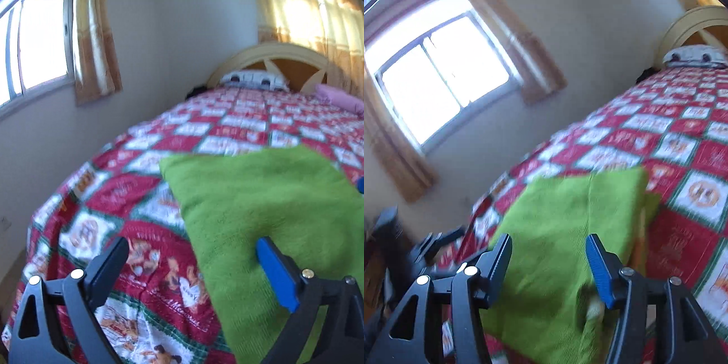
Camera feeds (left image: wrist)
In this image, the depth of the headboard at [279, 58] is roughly 1.15 meters.
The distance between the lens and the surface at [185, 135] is 0.41 meters.
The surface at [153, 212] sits 0.21 meters from the camera.
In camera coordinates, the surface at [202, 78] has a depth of 1.64 meters.
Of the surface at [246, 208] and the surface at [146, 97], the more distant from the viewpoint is the surface at [146, 97].
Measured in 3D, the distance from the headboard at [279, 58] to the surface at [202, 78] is 0.87 meters.
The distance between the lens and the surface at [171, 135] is 0.42 meters.
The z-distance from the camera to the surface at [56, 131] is 0.85 meters.
